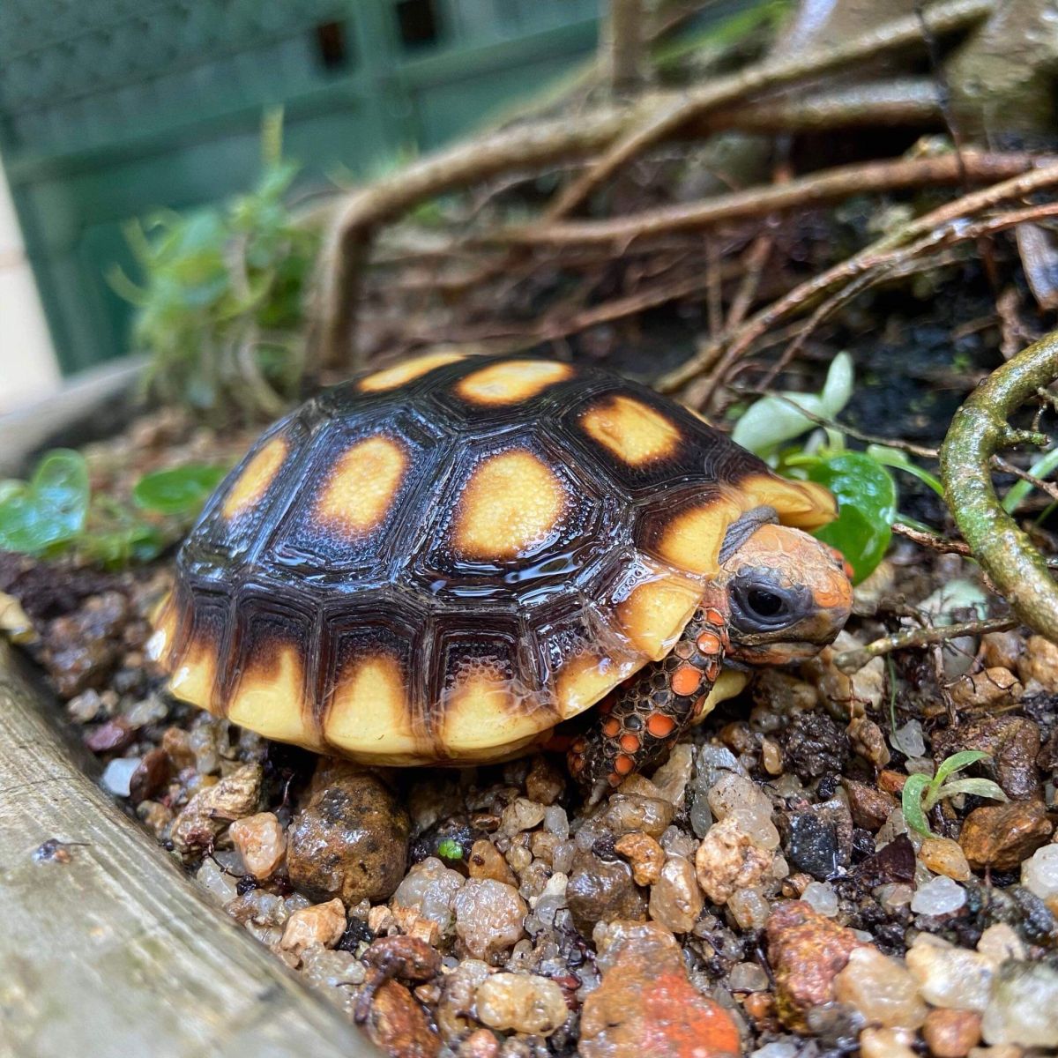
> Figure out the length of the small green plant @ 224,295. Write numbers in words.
Two inches.
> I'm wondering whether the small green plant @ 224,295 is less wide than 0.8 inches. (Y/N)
N.
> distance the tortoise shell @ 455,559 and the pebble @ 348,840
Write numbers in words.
One inch.
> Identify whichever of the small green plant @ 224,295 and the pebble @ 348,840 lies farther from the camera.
The small green plant.
